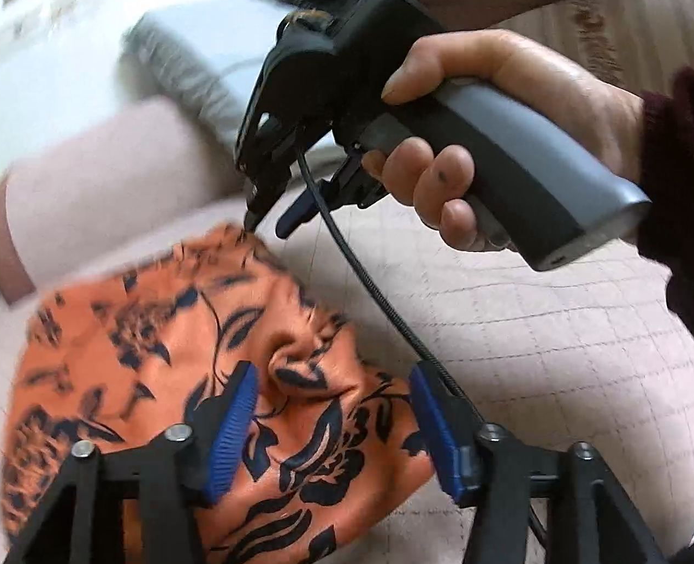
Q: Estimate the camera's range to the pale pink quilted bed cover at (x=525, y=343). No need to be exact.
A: 0.21 m
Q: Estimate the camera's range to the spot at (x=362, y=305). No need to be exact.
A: 0.27 m
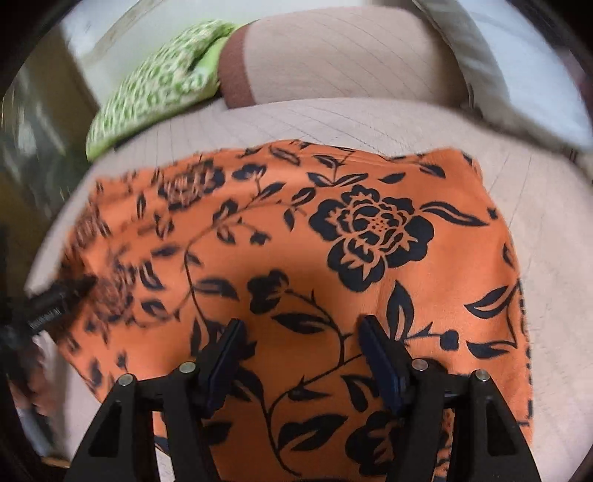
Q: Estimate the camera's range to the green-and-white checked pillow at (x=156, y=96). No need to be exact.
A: 0.33 m
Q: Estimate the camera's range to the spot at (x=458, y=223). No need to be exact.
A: 0.12 m
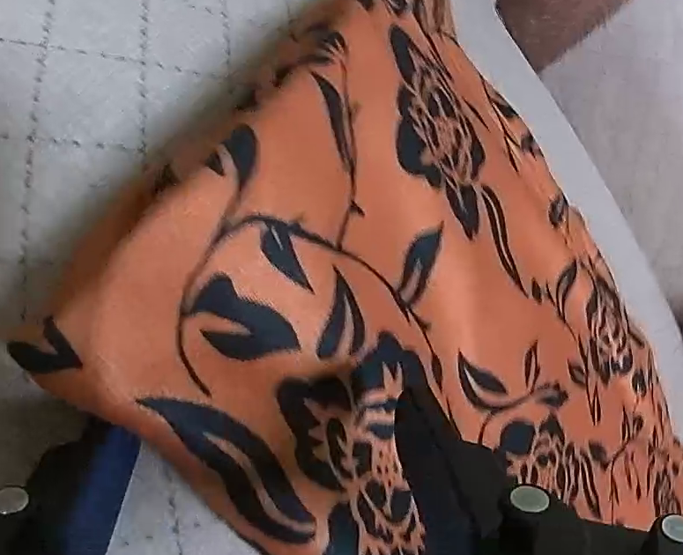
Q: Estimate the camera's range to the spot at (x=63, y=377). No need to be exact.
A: 0.09 m
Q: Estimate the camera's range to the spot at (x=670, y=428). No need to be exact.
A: 0.36 m
